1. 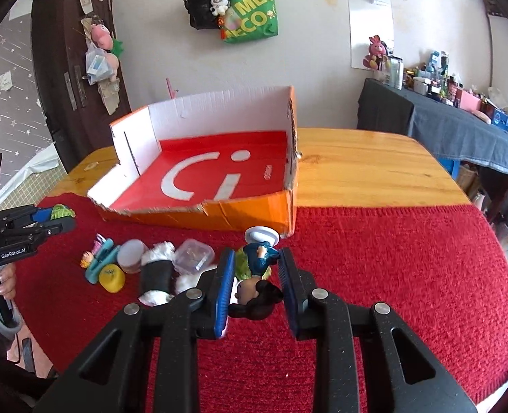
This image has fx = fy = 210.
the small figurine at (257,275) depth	105 mm
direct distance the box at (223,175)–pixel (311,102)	1184 mm
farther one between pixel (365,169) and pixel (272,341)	pixel (365,169)
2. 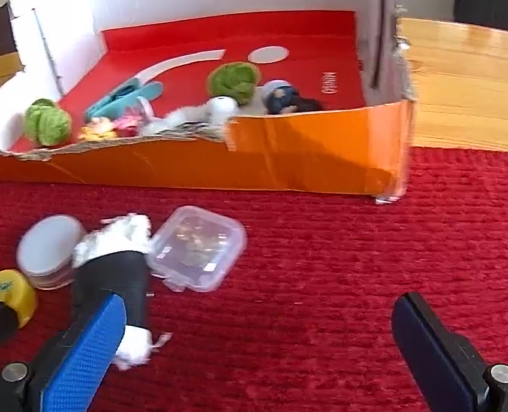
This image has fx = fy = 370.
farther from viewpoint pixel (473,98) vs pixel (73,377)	pixel (473,98)
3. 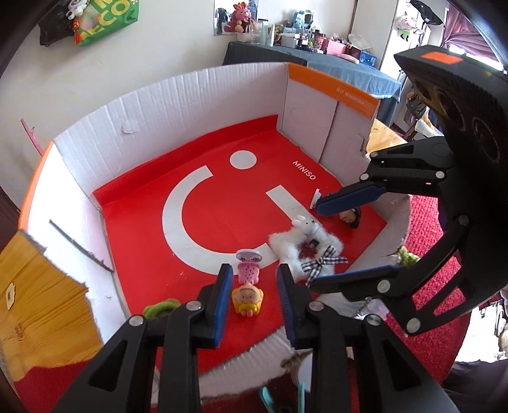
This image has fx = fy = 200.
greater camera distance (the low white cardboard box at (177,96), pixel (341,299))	the low white cardboard box at (177,96)
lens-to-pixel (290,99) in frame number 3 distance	219 mm
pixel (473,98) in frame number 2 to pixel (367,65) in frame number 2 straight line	88 mm
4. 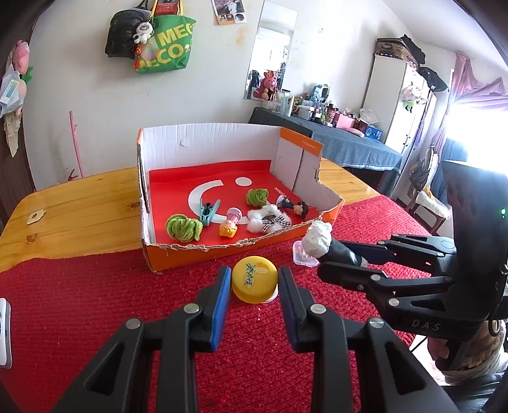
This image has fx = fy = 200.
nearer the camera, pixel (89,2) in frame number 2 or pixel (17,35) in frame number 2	pixel (17,35) in frame number 2
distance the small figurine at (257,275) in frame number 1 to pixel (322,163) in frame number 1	261 mm
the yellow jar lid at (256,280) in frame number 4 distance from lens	114 mm
